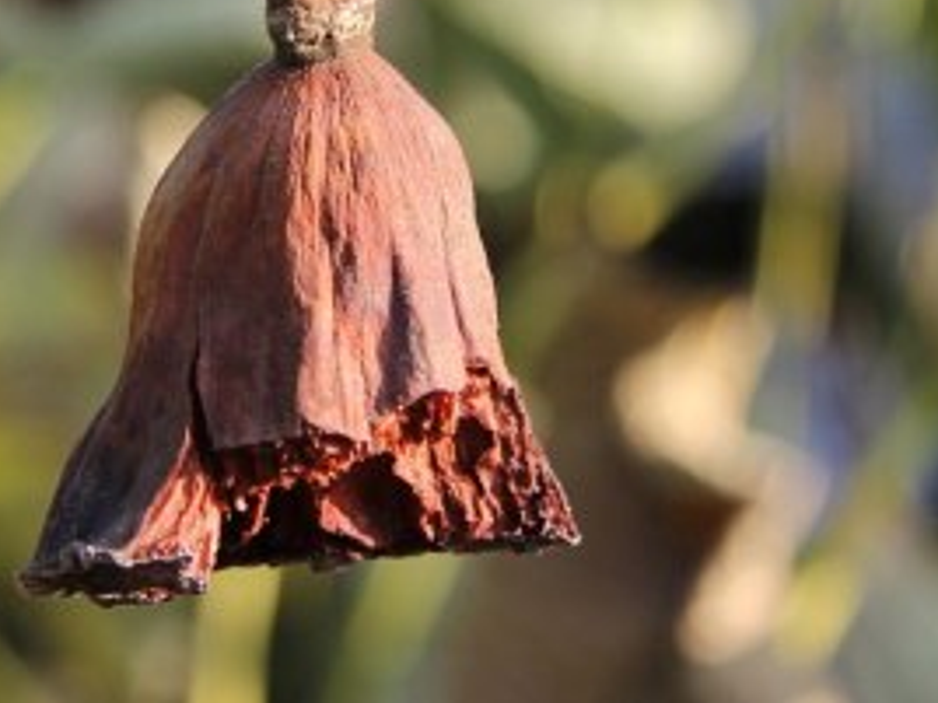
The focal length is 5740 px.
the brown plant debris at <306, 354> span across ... 8.0 cm.
